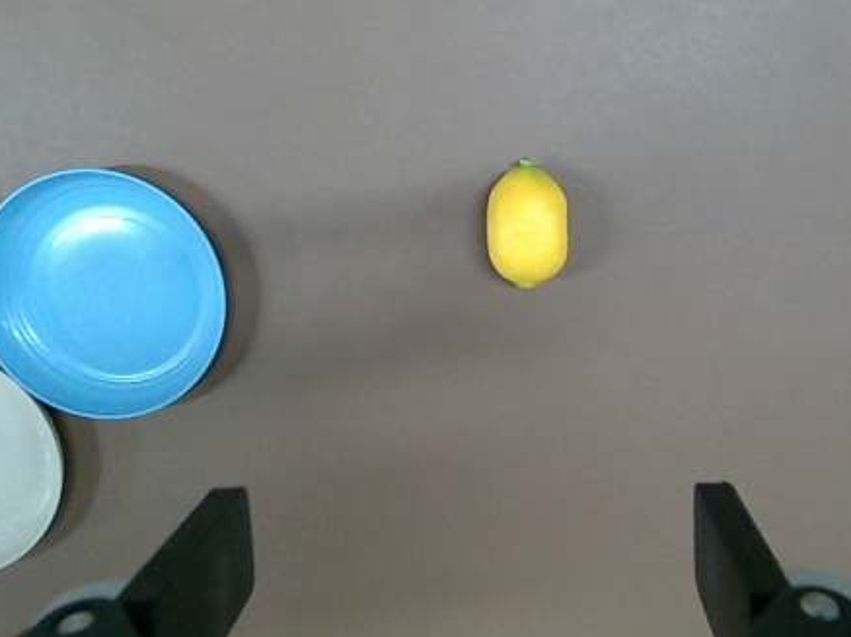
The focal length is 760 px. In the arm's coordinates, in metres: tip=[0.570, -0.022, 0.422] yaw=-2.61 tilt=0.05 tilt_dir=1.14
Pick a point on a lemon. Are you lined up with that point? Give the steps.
Lemon: at (526, 209)
Spot straight below the gripper: (526, 231)
Gap right in the picture ~ 0.001 m
Gap up in the picture ~ 0.015 m
Picture right, in the arm's axes = (cos(yaw), sin(yaw)) = (cos(-2.61), sin(-2.61)) = (-0.862, -0.507)
Picture up, in the arm's axes = (-sin(yaw), cos(yaw)) = (0.507, -0.862)
Move = gap right * picture right + gap up * picture up = 0.001 * (-0.862, -0.507) + 0.015 * (0.507, -0.862) = (0.007, -0.013) m
Goal = tip + move = (0.570, -0.022) + (0.007, -0.013) = (0.577, -0.035) m
Distance to move = sqrt(0.007**2 + (-0.013)**2) = 0.015 m
Lined up (within 0.02 m)? 0.015 < 0.02, so yes
